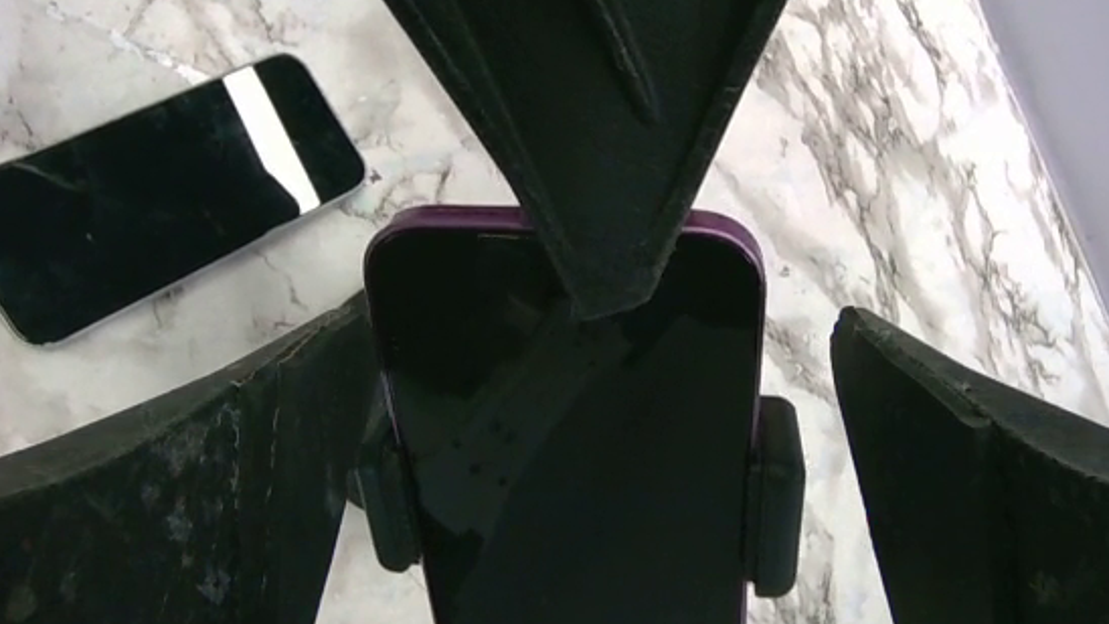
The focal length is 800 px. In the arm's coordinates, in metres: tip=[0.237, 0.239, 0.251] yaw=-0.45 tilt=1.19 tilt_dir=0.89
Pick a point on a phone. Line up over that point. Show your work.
Phone: pixel (94, 221)
Going straight down, the gripper lands at: (598, 326)
Gap right in the image ≈ -0.105 m
Gap up in the image ≈ 0.061 m
Image right, in the arm's axes = (cos(yaw), sin(yaw)) = (cos(-0.45), sin(-0.45)) = (0.900, -0.435)
Image up, in the arm's axes = (-sin(yaw), cos(yaw)) = (0.435, 0.900)
Move = gap right × image right + gap up × image up = -0.105 × (0.900, -0.435) + 0.061 × (0.435, 0.900) = (-0.068, 0.101) m
Goal = tip + move = (0.237, 0.239) + (-0.068, 0.101) = (0.169, 0.340) m
Length of the move = √((-0.068)² + 0.101²) = 0.122 m
Lined up before moving (within 0.02 m)? 0.122 ≥ 0.02, so no
